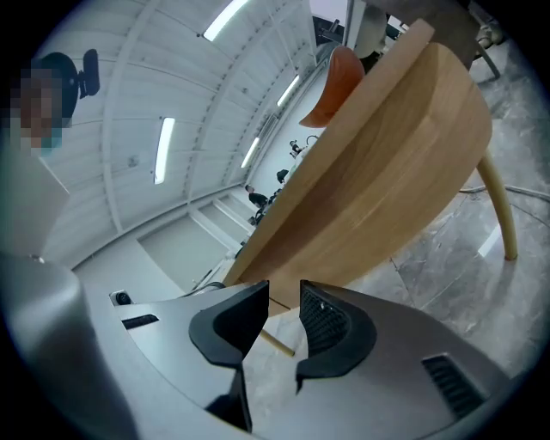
Question: How far into the scene is the spot at (253, 110), counting from the camera in metres? Use a full sentence.
Answer: In camera coordinates, the spot at (253, 110) has a depth of 3.11 m.

Question: How far into the scene is the spot at (307, 287), counting from the camera in metres? Use a full sentence.
Answer: In camera coordinates, the spot at (307, 287) has a depth of 0.09 m.

Question: How far into the scene is the spot at (326, 104), counting from the camera in metres? Use a full sentence.
Answer: In camera coordinates, the spot at (326, 104) has a depth of 0.21 m.

Question: How far into the scene is the spot at (168, 252), counting from the camera in metres? Use a full sentence.
Answer: In camera coordinates, the spot at (168, 252) has a depth of 2.22 m.

Question: How far into the scene is the spot at (299, 117), counting from the camera in metres? Use a full sentence.
Answer: In camera coordinates, the spot at (299, 117) has a depth of 3.82 m.

Question: How far into the scene is the spot at (306, 131), counting from the camera in metres? Use a full sentence.
Answer: In camera coordinates, the spot at (306, 131) has a depth of 3.97 m.

